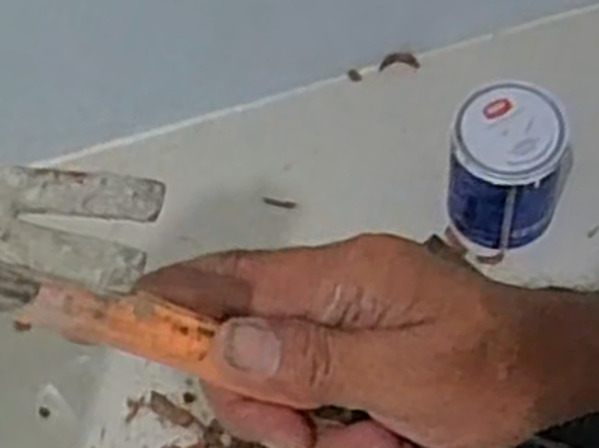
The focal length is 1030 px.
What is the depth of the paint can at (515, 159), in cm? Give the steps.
Endpoints: (504, 82), (504, 255)
True size ≈ 17.3 cm
Size in the image = 255 - 82 = 173 px
Depth = focal length * true size / size in the image = 1030 * 17.3 / 173 = 103.0 cm
